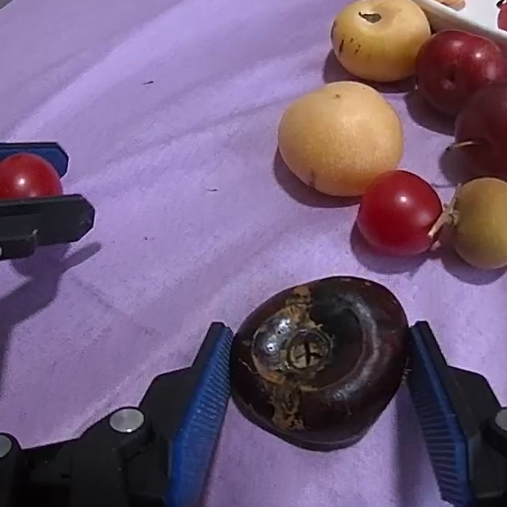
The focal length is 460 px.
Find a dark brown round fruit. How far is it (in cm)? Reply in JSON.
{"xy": [318, 361], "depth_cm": 10.6}
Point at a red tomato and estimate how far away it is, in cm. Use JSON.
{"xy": [23, 174], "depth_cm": 13.1}
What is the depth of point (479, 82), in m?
0.17
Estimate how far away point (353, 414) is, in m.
0.10
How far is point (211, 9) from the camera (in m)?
0.27
